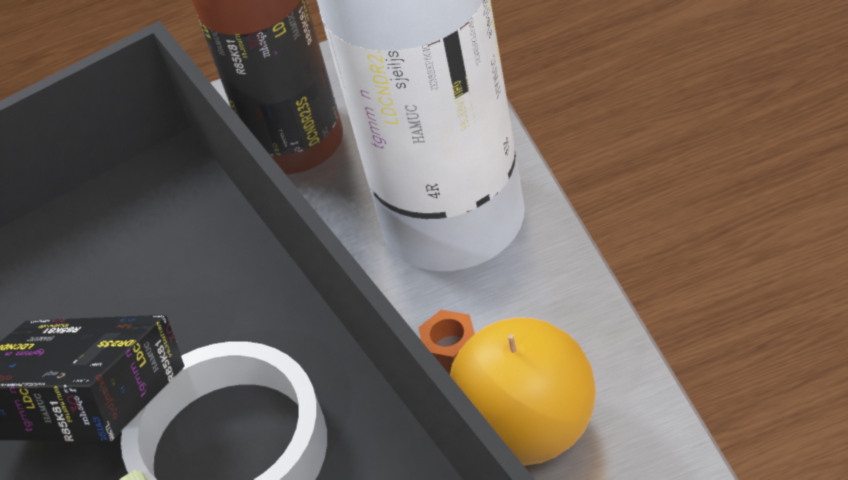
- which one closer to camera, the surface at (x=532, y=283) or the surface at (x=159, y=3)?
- Of the surface at (x=159, y=3) and the surface at (x=532, y=283), the one nearer the lens is the surface at (x=532, y=283).
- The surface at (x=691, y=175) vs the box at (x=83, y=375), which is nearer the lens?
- Out of the surface at (x=691, y=175) and the box at (x=83, y=375), closest to the camera is the box at (x=83, y=375).
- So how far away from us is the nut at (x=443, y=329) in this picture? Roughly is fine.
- From the lens, the nut at (x=443, y=329) is about 71 cm away.
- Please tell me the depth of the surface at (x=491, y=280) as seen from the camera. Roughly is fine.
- The photo places the surface at (x=491, y=280) at a depth of 73 cm.
